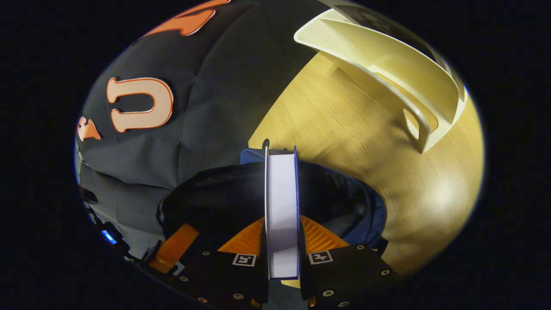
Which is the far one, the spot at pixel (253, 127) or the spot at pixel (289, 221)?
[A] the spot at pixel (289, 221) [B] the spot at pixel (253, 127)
B
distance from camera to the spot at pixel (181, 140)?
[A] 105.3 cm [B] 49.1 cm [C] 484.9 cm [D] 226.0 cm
B
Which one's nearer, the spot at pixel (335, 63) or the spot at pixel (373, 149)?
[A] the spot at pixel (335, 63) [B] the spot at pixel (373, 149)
B
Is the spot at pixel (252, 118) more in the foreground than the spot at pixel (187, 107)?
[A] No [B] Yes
A
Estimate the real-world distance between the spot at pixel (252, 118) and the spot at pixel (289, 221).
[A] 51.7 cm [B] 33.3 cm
A
